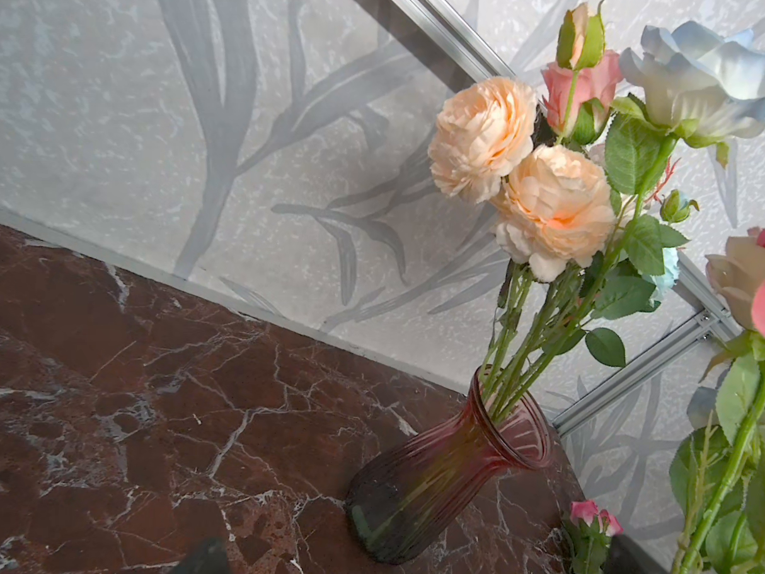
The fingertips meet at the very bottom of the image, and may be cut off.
The gap from the gripper tips to the red vase at pixel [442, 472] is around 0.318 metres.
